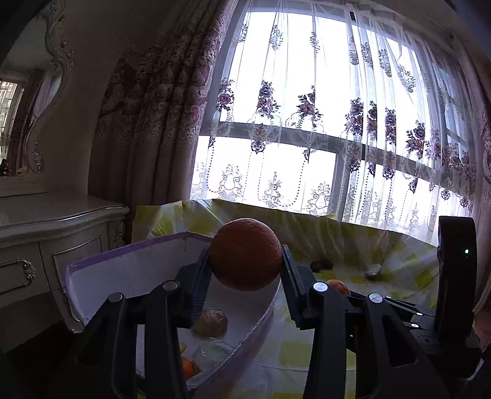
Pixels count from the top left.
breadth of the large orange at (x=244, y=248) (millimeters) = 41
